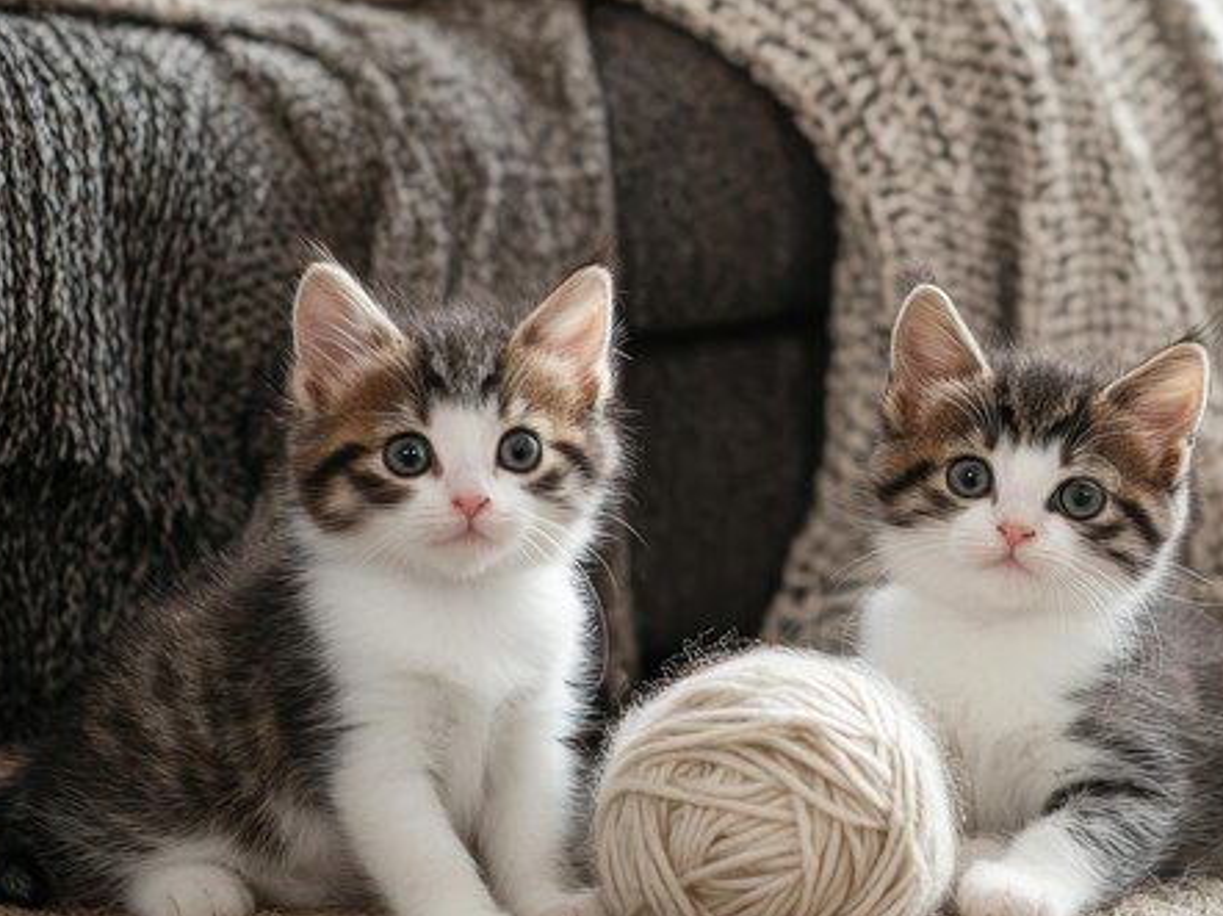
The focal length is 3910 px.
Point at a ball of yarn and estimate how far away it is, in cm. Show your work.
Location: (773, 817)
Edges: (593, 837), (950, 801)
Span in the image = √((950 - 593)² + (837 - 801)²) = 359 px
Physical span ≈ 9.7 cm
Distance = focal length · physical span / span in the image = 3910 · 9.7 / 359 = 105.6 cm
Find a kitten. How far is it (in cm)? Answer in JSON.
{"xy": [1110, 648], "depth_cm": 115.6}
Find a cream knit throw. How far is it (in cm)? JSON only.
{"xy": [967, 134], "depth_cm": 133.3}
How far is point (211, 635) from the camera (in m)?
1.13
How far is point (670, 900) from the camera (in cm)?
106.4
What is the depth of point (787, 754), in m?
1.06
